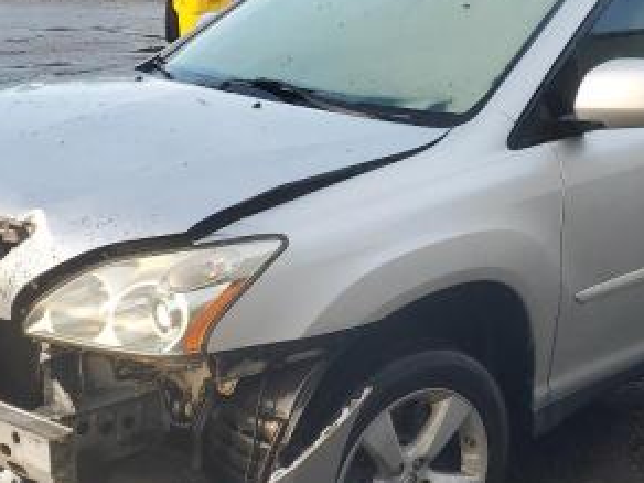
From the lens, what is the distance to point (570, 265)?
3.22m

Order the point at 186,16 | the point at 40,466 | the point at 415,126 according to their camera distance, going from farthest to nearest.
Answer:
the point at 186,16 → the point at 415,126 → the point at 40,466

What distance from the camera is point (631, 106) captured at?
2988 millimetres

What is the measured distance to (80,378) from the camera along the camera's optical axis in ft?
8.39

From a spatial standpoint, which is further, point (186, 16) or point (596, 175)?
point (186, 16)

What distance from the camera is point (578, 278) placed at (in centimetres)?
326

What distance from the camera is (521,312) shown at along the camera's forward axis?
312 cm

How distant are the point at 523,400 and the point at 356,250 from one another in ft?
2.98

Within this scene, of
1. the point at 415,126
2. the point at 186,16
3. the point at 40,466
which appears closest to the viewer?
the point at 40,466

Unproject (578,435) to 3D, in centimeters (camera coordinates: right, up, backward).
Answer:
(92, -70, -409)

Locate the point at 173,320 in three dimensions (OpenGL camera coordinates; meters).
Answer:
(-0.31, -0.17, -2.43)

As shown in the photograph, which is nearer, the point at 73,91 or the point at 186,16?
the point at 73,91

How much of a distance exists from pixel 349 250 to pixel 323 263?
0.28ft

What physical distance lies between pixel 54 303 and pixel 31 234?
170mm

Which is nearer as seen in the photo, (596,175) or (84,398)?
(84,398)

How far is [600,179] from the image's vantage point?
3.27 meters

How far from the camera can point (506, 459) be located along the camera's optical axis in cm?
320

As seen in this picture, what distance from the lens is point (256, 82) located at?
3556 millimetres

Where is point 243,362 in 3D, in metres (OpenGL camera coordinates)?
(-0.17, -0.26, -2.50)

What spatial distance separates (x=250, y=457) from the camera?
8.30ft

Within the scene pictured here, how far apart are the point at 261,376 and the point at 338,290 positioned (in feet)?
0.85

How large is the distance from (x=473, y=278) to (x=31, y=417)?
1124mm

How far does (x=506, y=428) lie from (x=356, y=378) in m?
0.64
